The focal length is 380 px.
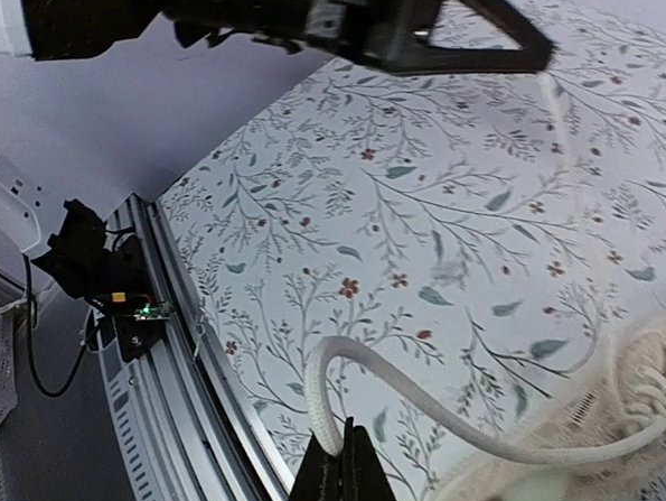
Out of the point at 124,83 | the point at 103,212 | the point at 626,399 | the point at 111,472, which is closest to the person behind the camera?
the point at 626,399

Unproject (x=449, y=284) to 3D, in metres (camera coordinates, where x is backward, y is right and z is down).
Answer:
(-0.304, 0.096, 0.028)

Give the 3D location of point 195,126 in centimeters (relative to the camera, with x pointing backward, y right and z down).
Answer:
(-59.5, -23.3, -21.0)

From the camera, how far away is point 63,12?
134mm

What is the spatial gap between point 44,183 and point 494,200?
2.123 ft

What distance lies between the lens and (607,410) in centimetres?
16.1

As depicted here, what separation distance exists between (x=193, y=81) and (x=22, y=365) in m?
0.570

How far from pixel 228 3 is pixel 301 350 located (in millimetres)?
267

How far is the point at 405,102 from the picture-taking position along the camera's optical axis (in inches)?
17.45

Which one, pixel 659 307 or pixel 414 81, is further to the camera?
pixel 414 81

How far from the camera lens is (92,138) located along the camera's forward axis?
50.6 cm

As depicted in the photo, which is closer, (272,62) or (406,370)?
(406,370)

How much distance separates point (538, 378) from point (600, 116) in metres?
0.286

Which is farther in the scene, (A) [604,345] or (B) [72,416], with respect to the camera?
(B) [72,416]

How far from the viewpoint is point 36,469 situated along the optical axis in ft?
1.192

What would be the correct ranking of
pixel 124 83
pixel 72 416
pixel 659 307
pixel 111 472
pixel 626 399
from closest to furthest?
pixel 626 399, pixel 659 307, pixel 111 472, pixel 72 416, pixel 124 83

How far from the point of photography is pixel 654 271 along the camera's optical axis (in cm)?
23.1

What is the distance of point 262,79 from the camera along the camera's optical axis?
0.607 metres

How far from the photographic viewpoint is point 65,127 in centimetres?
46.9

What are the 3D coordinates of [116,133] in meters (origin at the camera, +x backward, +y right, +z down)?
(-0.525, -0.346, -0.185)

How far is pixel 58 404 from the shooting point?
407 mm

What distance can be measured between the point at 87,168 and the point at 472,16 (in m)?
0.670

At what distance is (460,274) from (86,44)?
12.12 inches
